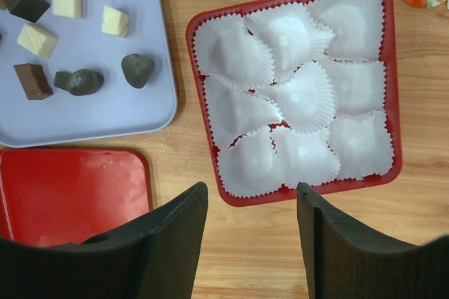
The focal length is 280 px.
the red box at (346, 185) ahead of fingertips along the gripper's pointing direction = 82 mm
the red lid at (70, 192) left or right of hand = left
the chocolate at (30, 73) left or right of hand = left
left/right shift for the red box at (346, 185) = right 93 mm
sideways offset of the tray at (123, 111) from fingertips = left 152 mm
